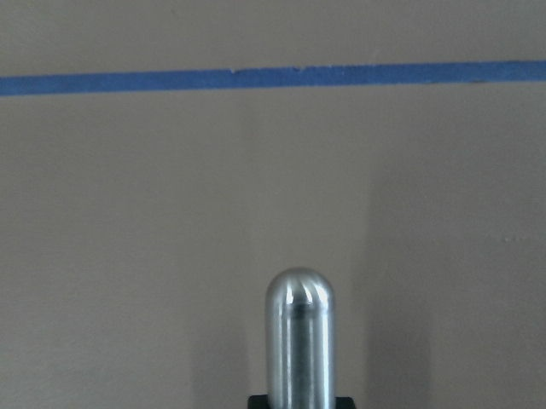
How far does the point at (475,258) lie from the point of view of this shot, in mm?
199 mm

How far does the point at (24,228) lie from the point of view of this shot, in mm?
211 mm

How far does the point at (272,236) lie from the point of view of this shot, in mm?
204 mm

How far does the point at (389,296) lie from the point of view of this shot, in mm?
203 mm

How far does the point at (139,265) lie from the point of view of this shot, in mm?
209 mm

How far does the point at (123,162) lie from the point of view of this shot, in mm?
205 mm

